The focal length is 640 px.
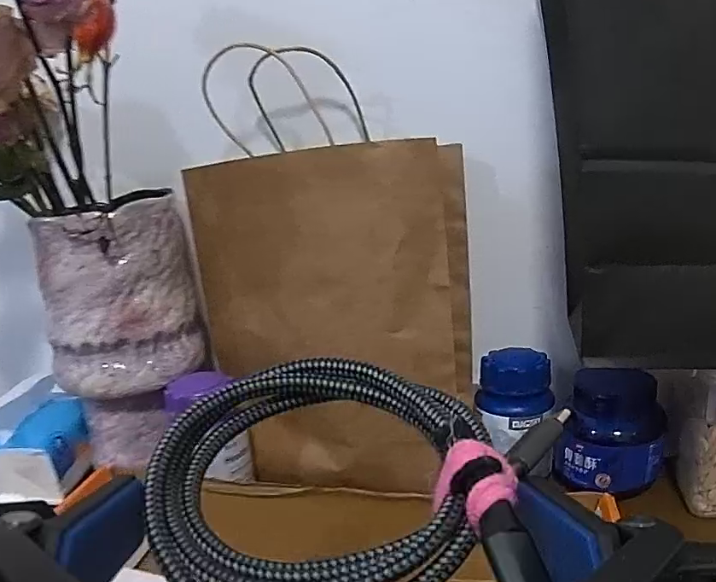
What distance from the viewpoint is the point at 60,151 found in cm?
44.5

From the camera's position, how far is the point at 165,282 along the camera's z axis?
1.538ft

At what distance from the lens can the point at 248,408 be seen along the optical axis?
16.3cm

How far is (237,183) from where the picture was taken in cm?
45.8

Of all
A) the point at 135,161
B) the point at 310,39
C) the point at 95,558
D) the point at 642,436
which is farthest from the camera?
the point at 135,161

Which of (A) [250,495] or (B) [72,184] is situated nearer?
(A) [250,495]

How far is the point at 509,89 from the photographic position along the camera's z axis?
452 millimetres

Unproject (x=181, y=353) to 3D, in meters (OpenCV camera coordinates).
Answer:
(-0.138, 0.048, 0.481)

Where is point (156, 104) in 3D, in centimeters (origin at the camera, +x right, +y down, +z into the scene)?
(-17.4, -16.5, 51.9)

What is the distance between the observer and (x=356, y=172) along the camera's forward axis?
0.42 meters

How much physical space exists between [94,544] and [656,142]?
1.152 ft

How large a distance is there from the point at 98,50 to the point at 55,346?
25.8 cm

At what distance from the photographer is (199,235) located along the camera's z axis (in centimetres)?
48.8

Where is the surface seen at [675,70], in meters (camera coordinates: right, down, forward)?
(0.187, -0.132, 0.326)

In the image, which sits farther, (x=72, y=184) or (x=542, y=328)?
(x=542, y=328)

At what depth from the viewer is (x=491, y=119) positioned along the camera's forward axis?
46.2 cm

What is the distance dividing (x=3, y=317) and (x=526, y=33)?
596mm

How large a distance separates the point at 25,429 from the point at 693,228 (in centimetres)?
53.2

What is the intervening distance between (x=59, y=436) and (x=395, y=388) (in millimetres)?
426

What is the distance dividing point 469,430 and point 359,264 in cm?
29.6

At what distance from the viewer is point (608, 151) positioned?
34.5cm

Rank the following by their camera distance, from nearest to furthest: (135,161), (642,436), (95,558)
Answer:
(95,558) → (642,436) → (135,161)

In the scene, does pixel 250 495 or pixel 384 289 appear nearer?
pixel 250 495
